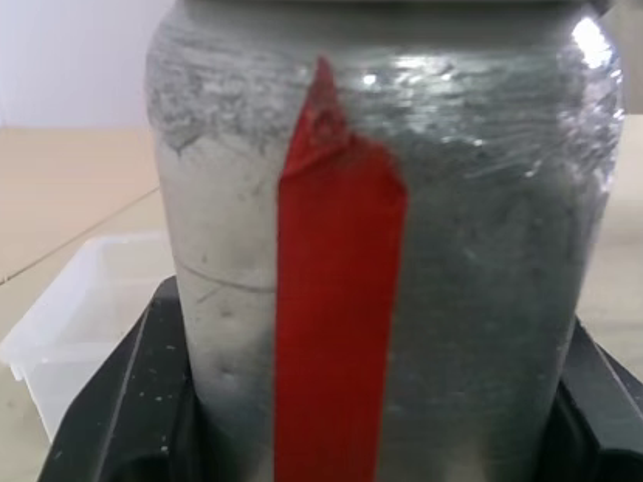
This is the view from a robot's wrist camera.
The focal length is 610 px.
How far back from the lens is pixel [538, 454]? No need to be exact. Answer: Depth: 7 centimeters.
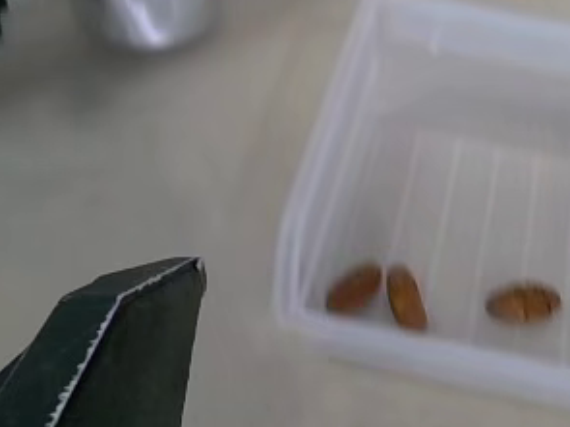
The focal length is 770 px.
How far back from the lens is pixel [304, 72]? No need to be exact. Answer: Depth: 29 centimeters.
